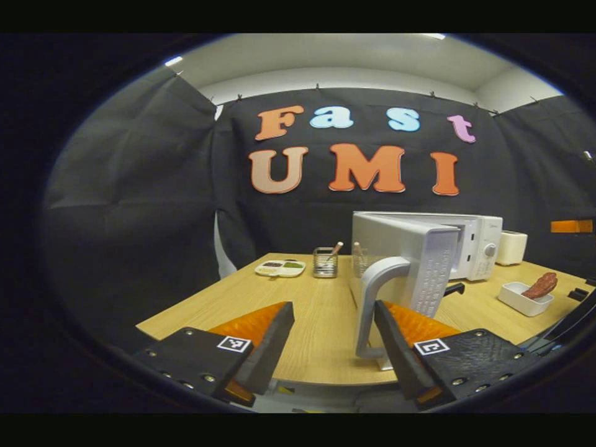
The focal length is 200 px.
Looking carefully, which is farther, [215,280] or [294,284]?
[215,280]

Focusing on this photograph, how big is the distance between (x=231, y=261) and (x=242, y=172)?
0.600 meters

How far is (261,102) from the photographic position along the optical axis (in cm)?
104.5

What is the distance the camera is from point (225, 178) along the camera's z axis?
1111 millimetres

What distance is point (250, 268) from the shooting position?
72.4cm

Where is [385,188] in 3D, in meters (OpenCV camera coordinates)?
(0.413, -0.195, 0.872)

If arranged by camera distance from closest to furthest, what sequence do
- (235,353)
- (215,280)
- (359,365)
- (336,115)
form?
(235,353) → (359,365) → (336,115) → (215,280)

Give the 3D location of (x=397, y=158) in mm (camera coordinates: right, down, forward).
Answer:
(482, -380, 854)

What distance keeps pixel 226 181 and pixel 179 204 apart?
35.2 centimetres

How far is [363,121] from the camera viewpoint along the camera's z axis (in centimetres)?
89.4

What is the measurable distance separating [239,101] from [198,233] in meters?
0.998

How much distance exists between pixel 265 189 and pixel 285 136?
351mm

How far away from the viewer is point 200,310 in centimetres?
36.9

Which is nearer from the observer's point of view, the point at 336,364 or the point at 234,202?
the point at 336,364

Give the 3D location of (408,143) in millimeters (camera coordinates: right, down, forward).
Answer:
(555, -487, 840)

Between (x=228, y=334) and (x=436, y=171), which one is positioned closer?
(x=228, y=334)

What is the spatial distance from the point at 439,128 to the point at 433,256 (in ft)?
3.841

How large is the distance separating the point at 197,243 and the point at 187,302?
0.639m

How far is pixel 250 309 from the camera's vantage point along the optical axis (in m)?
0.403

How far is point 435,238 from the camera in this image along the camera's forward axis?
0.388ft

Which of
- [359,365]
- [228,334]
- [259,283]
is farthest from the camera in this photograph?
[259,283]

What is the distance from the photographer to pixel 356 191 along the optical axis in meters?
0.908

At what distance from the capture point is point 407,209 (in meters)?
0.850
